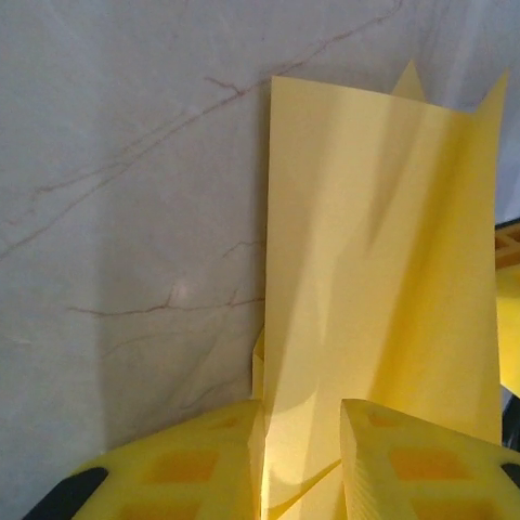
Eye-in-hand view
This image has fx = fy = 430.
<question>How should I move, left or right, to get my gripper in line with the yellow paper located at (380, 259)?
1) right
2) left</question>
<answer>1</answer>
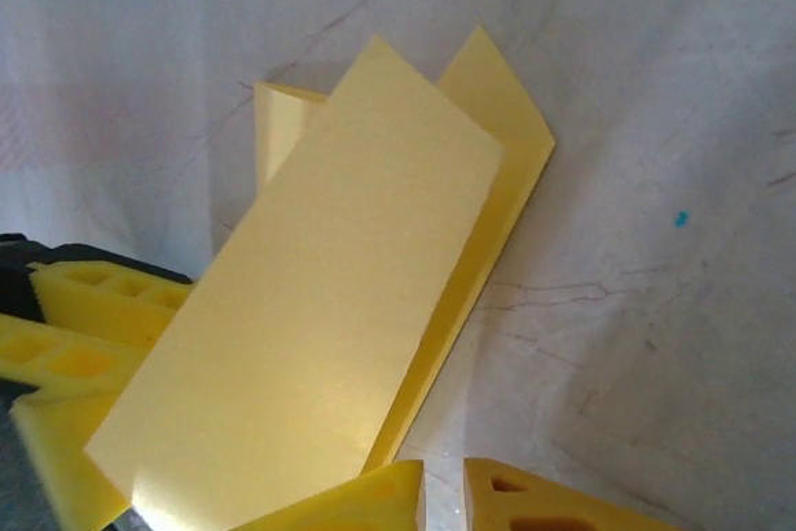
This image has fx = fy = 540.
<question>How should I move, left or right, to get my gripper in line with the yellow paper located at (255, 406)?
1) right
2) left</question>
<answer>2</answer>
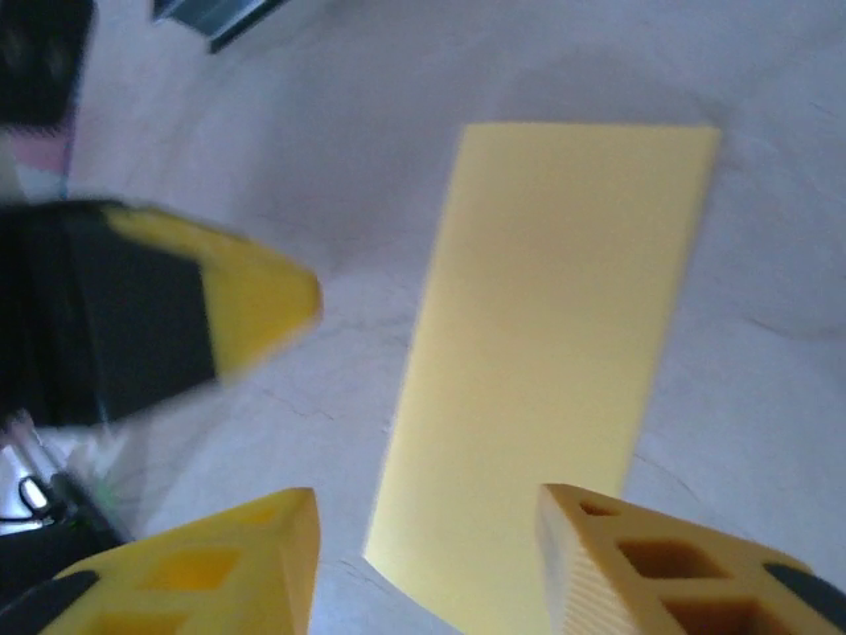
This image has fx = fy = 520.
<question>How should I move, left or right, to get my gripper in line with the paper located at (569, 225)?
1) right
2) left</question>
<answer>1</answer>
